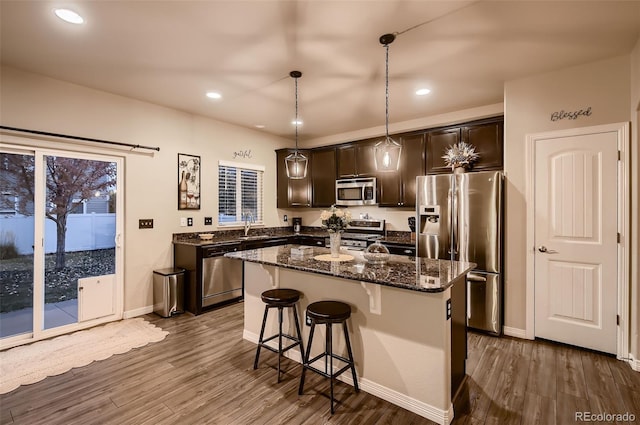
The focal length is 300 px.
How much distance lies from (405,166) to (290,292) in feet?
9.45

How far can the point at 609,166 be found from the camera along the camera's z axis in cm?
286

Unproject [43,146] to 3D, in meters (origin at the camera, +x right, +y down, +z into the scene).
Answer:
(-2.94, -0.70, 3.24)

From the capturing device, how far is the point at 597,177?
2.92 metres

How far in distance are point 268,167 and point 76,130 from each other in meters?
2.89

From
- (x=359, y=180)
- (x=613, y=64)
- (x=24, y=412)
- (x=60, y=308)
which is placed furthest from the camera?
(x=359, y=180)

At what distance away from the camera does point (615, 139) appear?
284 centimetres

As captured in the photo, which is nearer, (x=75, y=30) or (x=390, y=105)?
(x=75, y=30)

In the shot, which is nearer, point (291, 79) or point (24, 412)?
point (24, 412)

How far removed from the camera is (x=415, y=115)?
456 centimetres

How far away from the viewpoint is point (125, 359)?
111 inches

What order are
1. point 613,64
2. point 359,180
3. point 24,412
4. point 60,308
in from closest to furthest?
point 24,412
point 613,64
point 60,308
point 359,180

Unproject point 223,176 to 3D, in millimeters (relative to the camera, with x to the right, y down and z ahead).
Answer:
(-1573, -587, 4965)

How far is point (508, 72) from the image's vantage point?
310cm

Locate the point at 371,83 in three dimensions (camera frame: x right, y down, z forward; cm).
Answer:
(57, -142, 335)

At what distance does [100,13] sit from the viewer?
216 centimetres

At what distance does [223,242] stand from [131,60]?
2369 millimetres

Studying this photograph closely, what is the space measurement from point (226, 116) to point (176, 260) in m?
2.24

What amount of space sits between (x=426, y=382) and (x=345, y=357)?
66cm

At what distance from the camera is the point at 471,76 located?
3184mm

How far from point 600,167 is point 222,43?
3.64m

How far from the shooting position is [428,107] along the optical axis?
4.19 metres

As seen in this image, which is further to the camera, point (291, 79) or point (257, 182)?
point (257, 182)
